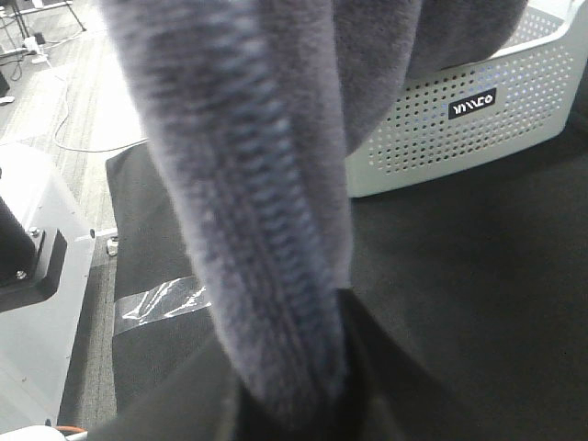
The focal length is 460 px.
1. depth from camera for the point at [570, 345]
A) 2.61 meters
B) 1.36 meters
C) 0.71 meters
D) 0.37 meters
D
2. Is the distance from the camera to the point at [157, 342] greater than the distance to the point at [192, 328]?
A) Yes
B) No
A
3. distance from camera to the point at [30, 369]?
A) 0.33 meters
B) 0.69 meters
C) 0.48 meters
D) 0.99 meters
D
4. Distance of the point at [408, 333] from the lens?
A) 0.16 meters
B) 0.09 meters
B
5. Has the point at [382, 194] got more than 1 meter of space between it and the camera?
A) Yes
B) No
B
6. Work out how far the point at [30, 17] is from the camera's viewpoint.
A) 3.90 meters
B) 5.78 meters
A
